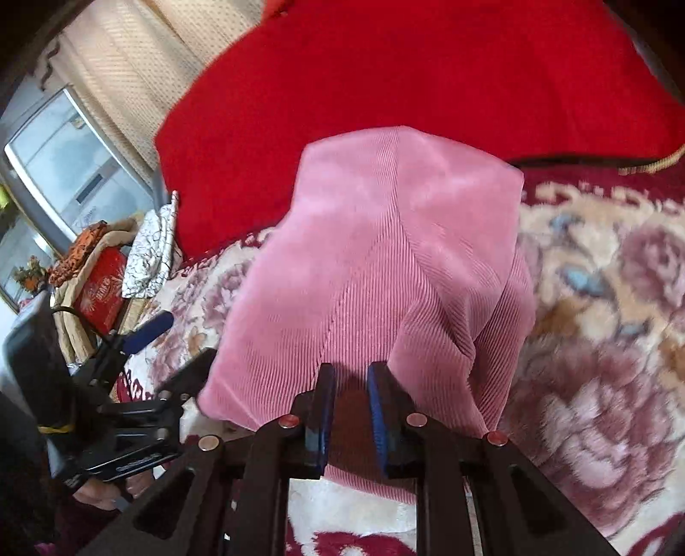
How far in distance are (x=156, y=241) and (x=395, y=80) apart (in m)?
0.797

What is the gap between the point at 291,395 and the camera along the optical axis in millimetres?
115

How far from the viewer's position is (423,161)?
0.519 ft

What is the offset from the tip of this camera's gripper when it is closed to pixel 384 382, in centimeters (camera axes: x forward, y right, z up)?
(-3.4, 1.3, 0.6)

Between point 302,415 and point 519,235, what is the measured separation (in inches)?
8.69

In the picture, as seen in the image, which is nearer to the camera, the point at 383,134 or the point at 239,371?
the point at 239,371

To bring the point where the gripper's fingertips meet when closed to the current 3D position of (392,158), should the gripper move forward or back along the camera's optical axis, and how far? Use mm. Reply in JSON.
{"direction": "forward", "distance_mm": 42}

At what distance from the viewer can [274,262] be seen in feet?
0.521

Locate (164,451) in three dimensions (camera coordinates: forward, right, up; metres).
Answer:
(0.098, -0.098, -0.081)

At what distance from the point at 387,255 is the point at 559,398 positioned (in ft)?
0.432

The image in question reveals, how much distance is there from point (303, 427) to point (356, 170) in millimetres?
181

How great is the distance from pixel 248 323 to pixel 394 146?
0.166 m

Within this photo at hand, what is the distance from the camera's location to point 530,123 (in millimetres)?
223

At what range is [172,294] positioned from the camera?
563mm

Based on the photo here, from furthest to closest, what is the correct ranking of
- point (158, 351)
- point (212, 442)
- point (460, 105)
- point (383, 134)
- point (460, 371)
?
point (158, 351), point (460, 105), point (383, 134), point (460, 371), point (212, 442)

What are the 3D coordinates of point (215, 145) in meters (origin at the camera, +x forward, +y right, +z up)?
(0.517, -0.335, 0.394)

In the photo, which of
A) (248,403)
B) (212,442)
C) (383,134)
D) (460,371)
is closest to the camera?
(212,442)

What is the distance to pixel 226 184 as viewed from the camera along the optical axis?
53.8cm

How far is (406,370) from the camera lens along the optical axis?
3.98 inches

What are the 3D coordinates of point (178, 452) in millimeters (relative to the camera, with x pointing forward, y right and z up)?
(101, -90, -81)

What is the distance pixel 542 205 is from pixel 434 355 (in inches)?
8.65

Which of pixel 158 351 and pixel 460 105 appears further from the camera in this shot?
pixel 158 351

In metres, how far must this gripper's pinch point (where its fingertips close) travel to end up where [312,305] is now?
0.039

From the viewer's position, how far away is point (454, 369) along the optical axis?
0.315 ft

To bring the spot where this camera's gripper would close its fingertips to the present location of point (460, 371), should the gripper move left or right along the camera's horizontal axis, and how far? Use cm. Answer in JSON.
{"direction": "right", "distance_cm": 4.4}

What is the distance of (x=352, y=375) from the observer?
4.50 inches

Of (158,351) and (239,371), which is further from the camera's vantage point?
(158,351)
